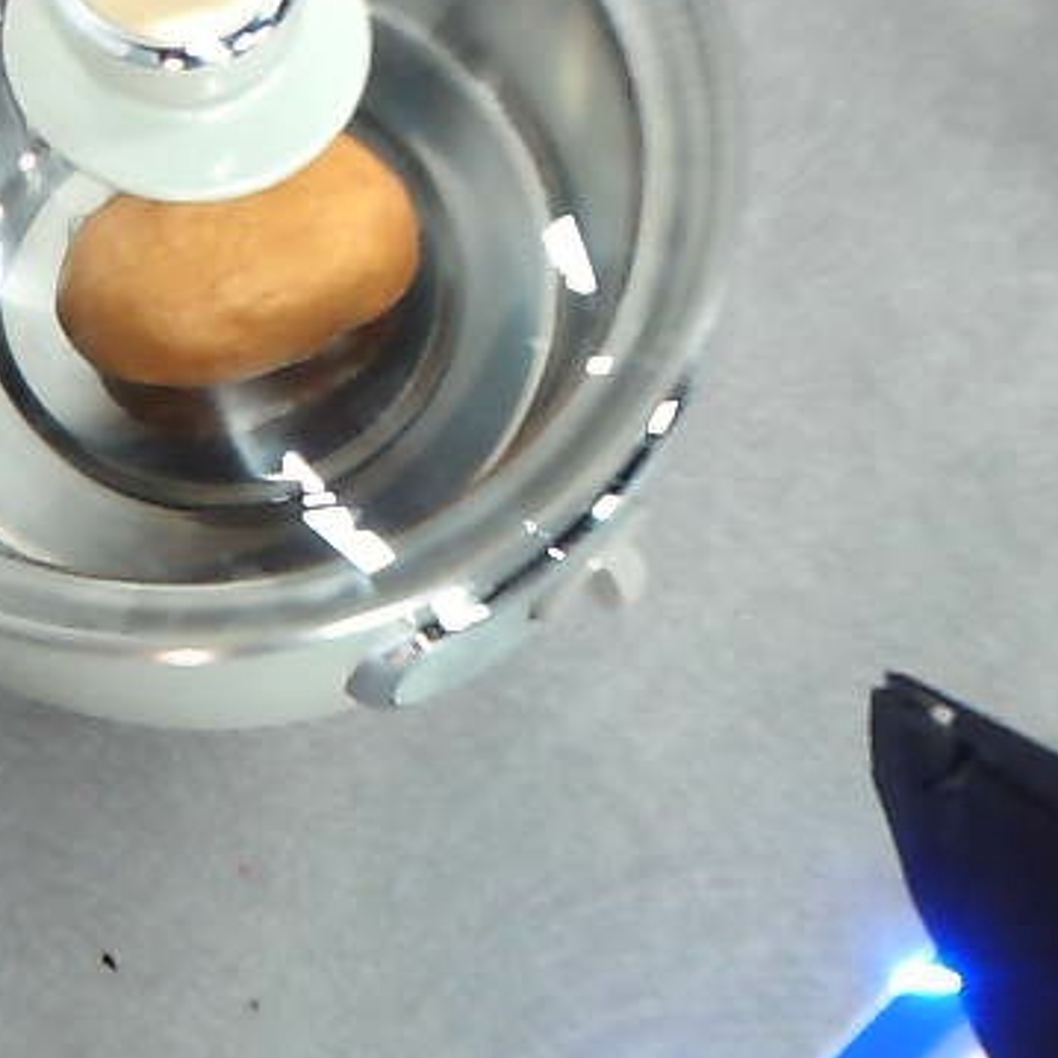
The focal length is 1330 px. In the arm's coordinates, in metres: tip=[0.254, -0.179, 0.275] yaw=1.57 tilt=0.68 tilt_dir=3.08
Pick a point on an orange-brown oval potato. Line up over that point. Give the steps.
Orange-brown oval potato: pixel (178, 293)
Where the gripper would land: (383, 841)
Offset right in the picture ≈ -0.048 m
Offset up in the picture ≈ 0.114 m
Picture right, in the arm's axes = (cos(yaw), sin(yaw)) = (cos(1.57), sin(1.57)) = (0.001, 1.000)
Picture up, in the arm's axes = (-sin(yaw), cos(yaw)) = (-1.000, 0.001)
Move = offset right × picture right + offset up × picture up = -0.048 × (0.001, 1.000) + 0.114 × (-1.000, 0.001) = (-0.114, -0.048) m
Goal = tip + move = (0.254, -0.179) + (-0.114, -0.048) = (0.140, -0.227) m
Length of the move = √((-0.114)² + (-0.048)²) = 0.124 m
Already lined up (within 0.02 m)? 0.124 ≥ 0.02, so no
